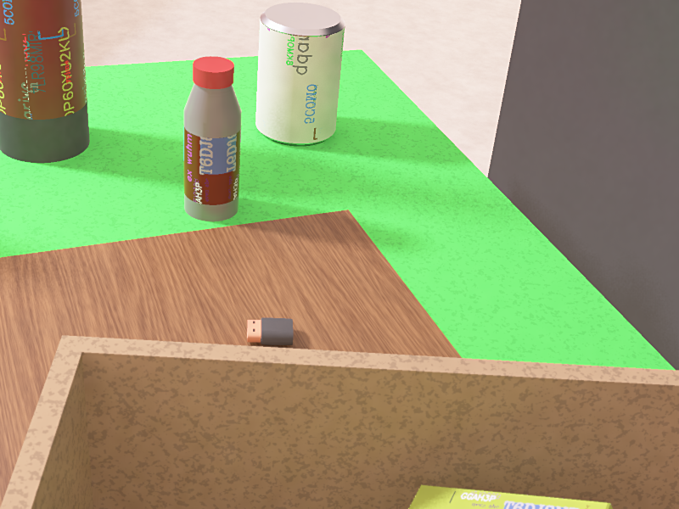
How far does the surface at (344, 371) lie from the point of view of this shot, in inches?
Answer:
17.4
For the surface at (281, 310) and the surface at (450, 424), how much farther from the camera is the first, in inches?
Answer:
8.3
how far away is the bottle at (212, 142) from the camera in this shot
Report lengths in inches.
Answer:
28.5
Pick the nearer of the plug at (270, 331) and the can at (299, 73).
Answer:
plug
Camera distance of the surface at (602, 469), in inches?
Answer:
18.8
farther from camera: the surface at (105, 398) than the surface at (194, 212)?
Answer:
nope
What's the as-the-crow-flies distance from the plug at (270, 331) to the bottle at (212, 142), in inches?
Answer:
6.6
